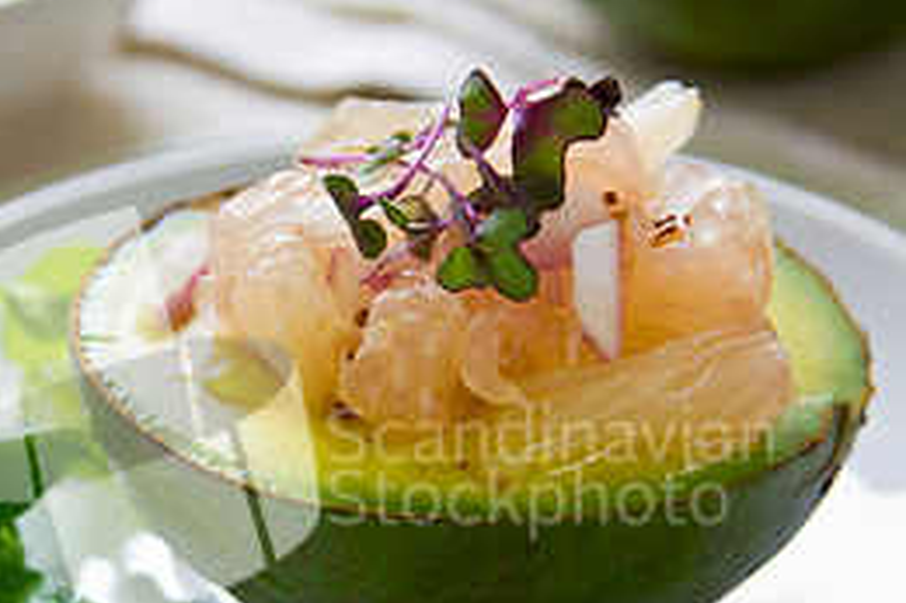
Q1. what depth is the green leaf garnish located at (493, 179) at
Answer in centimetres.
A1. 40.9cm

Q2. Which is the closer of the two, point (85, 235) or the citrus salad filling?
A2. The citrus salad filling

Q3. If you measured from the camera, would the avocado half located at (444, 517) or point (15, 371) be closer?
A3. The avocado half located at (444, 517)

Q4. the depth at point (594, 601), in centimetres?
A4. 40.9cm

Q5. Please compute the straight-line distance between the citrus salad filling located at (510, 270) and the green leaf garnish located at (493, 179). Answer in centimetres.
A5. 1.3cm

